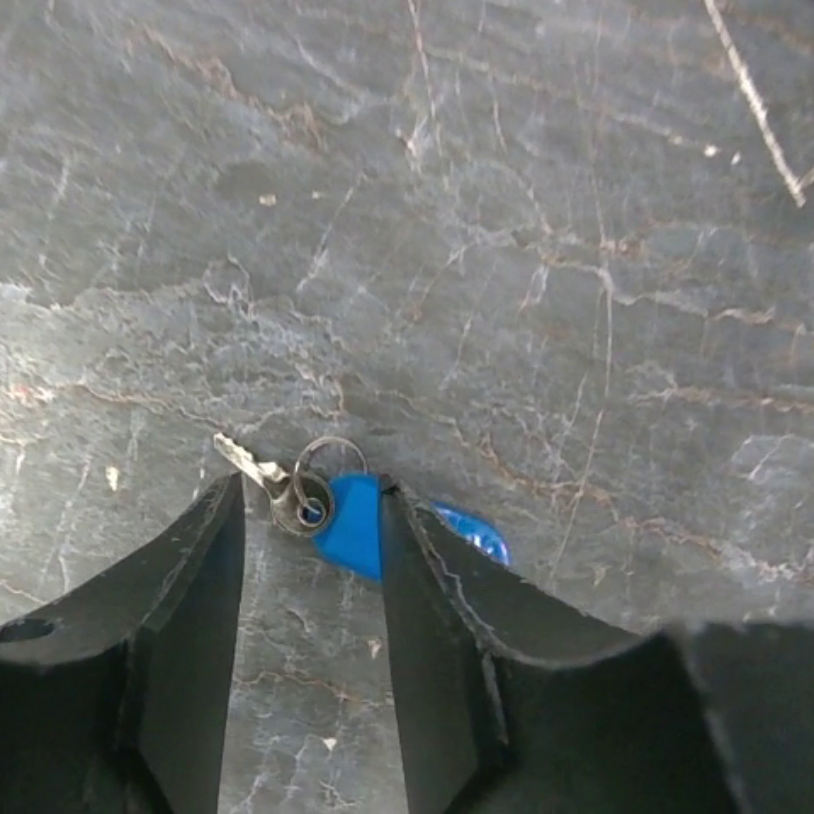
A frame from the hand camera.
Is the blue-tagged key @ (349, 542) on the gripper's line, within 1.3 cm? no
